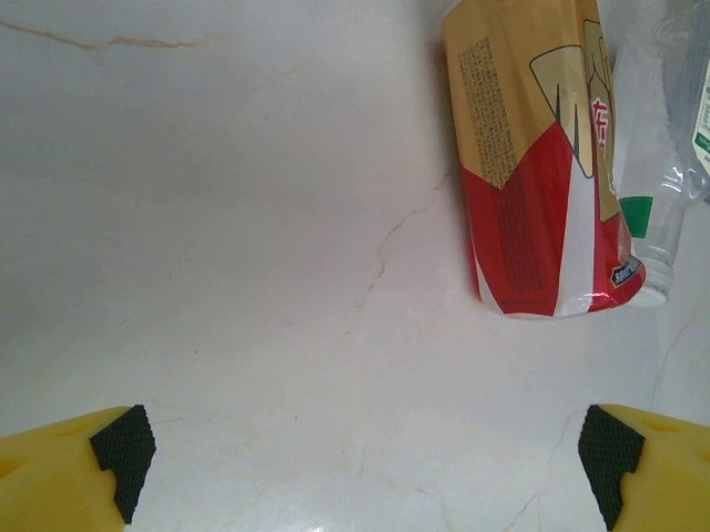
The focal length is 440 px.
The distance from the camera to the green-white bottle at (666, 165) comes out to 249 millimetres.
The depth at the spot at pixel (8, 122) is 116 millimetres.
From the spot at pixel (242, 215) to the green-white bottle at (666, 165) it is 242 millimetres.
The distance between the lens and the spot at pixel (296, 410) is 158 millimetres.
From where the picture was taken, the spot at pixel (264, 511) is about 148 millimetres away.
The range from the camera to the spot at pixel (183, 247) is 139 millimetres.
